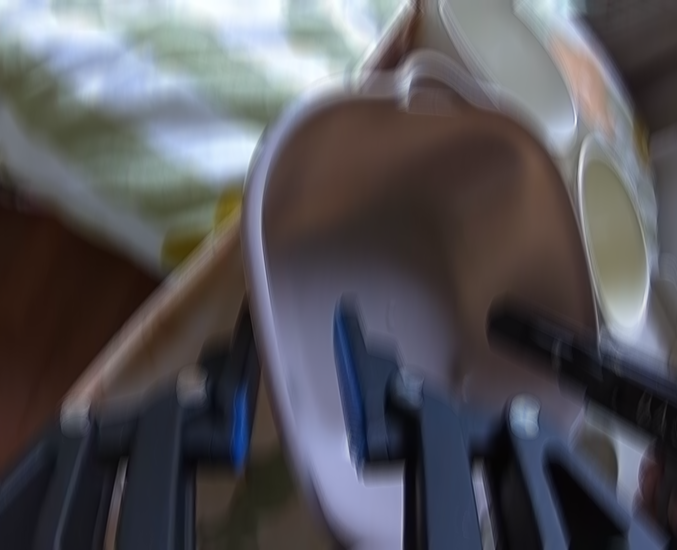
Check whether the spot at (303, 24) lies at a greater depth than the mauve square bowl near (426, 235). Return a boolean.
True
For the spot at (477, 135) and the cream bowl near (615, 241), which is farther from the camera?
cream bowl near (615, 241)
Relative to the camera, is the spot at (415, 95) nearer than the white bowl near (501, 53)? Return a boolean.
True
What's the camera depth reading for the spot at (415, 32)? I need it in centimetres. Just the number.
15
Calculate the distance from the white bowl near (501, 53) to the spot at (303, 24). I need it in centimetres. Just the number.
28
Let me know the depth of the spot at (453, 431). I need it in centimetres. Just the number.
7
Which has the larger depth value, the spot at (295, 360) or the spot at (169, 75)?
spot at (169, 75)
